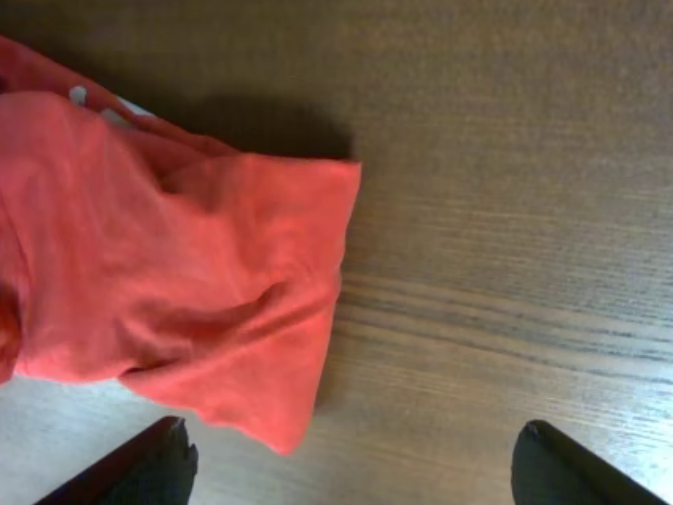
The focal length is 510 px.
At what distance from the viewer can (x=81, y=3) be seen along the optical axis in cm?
26.4

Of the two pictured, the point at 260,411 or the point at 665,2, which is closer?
the point at 665,2

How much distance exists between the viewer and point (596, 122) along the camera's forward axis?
194 millimetres

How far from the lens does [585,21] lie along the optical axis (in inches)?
7.30

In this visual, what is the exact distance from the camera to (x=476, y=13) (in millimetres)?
198

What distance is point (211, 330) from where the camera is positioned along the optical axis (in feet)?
0.781

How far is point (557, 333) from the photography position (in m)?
0.225

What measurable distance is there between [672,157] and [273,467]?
270 mm

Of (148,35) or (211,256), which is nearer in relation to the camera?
(211,256)

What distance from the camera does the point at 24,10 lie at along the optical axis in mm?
278

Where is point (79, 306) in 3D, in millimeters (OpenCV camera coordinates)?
(-122, 26, 245)

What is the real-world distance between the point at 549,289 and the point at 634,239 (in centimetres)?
3.9

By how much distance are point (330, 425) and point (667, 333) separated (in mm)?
176

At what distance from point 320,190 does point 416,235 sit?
53 mm

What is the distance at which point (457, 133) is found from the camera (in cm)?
21.4

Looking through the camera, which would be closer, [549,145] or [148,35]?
[549,145]

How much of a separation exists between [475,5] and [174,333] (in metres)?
0.194

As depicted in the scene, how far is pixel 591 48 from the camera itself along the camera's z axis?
0.187 metres

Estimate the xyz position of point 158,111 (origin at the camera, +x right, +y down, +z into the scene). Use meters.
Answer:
(-0.091, -0.073, 0.266)

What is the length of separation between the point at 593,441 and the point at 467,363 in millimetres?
68

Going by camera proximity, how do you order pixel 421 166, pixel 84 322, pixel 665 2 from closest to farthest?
pixel 665 2, pixel 421 166, pixel 84 322

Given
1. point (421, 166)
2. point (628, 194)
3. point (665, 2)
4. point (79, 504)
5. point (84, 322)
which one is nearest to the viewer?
point (79, 504)

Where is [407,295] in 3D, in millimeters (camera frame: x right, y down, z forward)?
(34, 21, 246)
